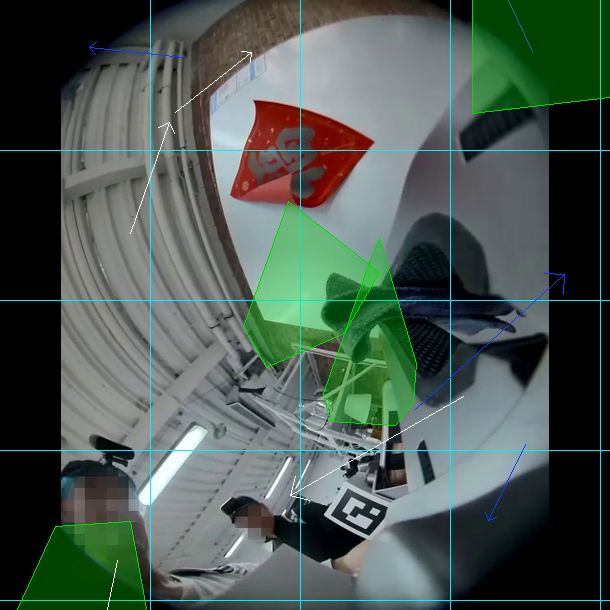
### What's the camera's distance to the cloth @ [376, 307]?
7.6 cm

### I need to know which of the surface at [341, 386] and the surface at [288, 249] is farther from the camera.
the surface at [341, 386]

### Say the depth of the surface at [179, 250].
81.6 cm

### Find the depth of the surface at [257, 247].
22.3 cm

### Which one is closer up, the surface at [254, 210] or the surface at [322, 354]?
the surface at [254, 210]

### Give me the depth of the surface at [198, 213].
85.8 cm

